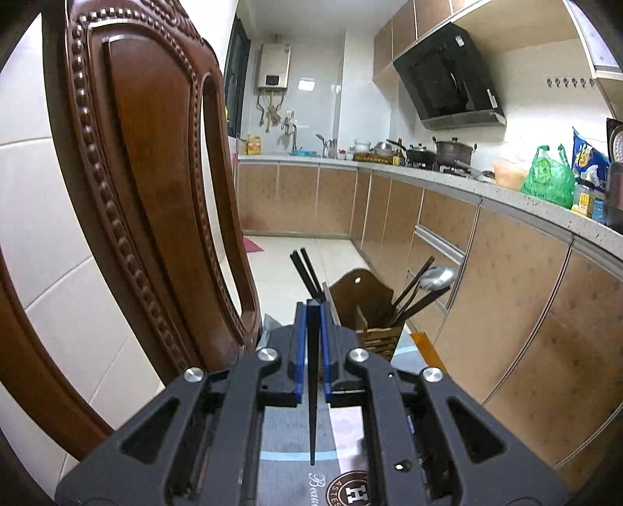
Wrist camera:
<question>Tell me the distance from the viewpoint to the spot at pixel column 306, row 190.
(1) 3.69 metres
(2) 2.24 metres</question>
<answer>(2) 2.24 metres</answer>
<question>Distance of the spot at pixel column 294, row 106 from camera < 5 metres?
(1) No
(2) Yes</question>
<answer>(2) Yes</answer>
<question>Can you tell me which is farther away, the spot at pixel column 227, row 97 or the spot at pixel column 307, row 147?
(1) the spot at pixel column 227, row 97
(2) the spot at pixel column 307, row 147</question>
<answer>(2) the spot at pixel column 307, row 147</answer>
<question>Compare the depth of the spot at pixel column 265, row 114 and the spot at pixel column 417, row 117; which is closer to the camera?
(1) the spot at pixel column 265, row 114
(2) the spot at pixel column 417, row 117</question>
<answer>(2) the spot at pixel column 417, row 117</answer>
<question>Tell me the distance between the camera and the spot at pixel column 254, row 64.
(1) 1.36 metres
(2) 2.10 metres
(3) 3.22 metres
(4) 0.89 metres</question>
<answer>(2) 2.10 metres</answer>
